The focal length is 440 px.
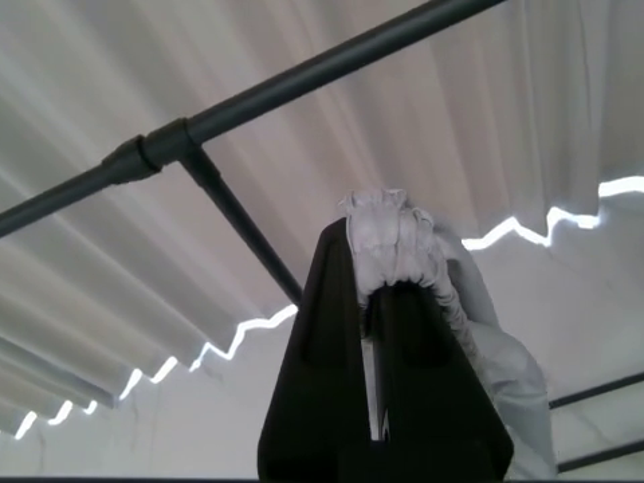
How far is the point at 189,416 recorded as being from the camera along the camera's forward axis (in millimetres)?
1536

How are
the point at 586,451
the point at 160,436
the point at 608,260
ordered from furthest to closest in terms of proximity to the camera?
the point at 160,436, the point at 608,260, the point at 586,451

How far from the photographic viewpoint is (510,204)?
4.734ft

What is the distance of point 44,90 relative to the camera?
0.940 meters

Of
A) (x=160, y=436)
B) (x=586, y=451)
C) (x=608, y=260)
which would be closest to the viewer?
(x=586, y=451)

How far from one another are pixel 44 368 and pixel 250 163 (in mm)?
1102

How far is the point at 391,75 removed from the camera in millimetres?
1081

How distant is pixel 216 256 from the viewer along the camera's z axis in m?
1.410

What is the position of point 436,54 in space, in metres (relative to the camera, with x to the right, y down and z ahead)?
(0.280, -0.456, 1.055)

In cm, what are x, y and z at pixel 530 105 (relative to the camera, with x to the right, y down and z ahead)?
(55.2, -36.0, 114.4)

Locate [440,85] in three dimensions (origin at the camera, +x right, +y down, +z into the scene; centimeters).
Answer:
(30.6, -40.2, 111.4)

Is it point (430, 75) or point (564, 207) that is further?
point (564, 207)

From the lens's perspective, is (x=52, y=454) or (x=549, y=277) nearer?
(x=549, y=277)

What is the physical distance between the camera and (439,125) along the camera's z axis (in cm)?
119.8

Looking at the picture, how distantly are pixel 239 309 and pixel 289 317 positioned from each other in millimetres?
187

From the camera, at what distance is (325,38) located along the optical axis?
97.7cm

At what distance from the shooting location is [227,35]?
0.944 m

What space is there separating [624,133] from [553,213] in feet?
1.012

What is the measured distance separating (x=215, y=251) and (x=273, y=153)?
0.407 m

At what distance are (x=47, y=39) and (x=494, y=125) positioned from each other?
43.45 inches

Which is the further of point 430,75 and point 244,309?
point 244,309

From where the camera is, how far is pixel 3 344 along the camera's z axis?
142.8cm

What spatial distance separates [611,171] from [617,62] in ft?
1.319
